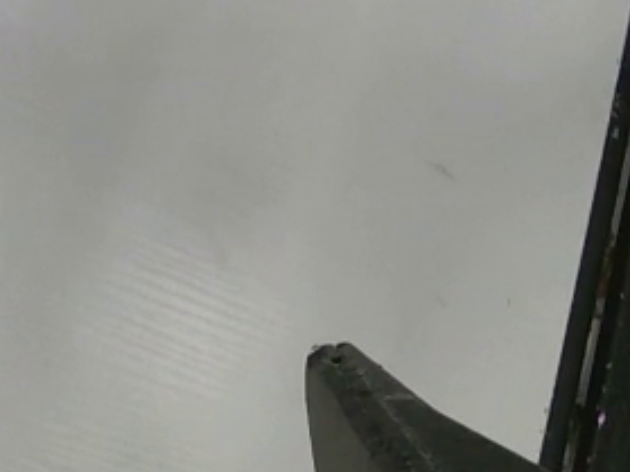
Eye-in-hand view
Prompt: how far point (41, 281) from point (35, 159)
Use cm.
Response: Point (41, 281) and point (35, 159) are 4.7 cm apart.

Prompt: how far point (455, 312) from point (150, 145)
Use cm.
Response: Point (455, 312) and point (150, 145) are 15.8 cm apart.

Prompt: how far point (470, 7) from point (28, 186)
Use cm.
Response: Point (470, 7) and point (28, 186) are 24.3 cm apart.

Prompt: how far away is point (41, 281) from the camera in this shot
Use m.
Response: Point (41, 281) lies at roughly 0.318 m from the camera.

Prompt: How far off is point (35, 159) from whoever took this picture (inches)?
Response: Along the camera's viewing axis, point (35, 159) is 12.9 in out.

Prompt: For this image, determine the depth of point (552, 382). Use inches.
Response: Point (552, 382) sits 16.9 in from the camera.

